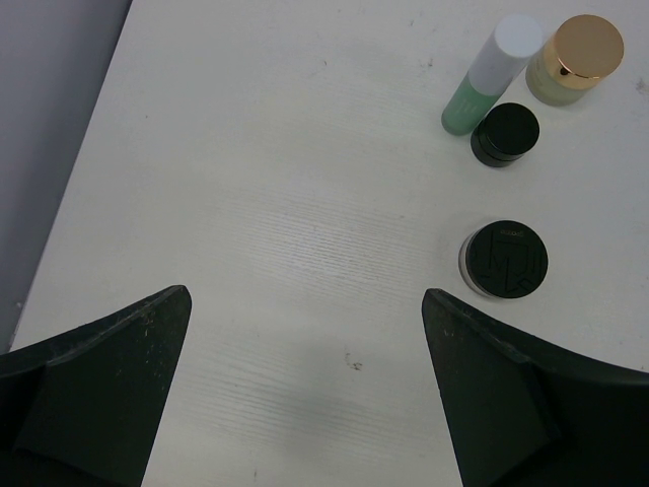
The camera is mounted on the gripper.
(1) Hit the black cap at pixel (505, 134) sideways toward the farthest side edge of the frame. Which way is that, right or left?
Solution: left
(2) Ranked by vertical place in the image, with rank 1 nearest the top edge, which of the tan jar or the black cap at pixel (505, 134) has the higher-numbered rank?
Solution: the black cap
